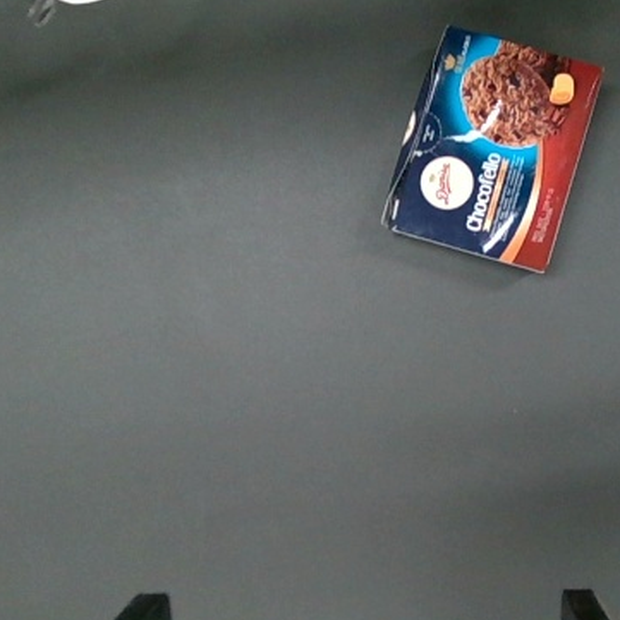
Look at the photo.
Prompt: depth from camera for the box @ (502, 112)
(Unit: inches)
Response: It's roughly 19.6 in from the lens.

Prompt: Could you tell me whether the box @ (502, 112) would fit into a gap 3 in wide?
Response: No

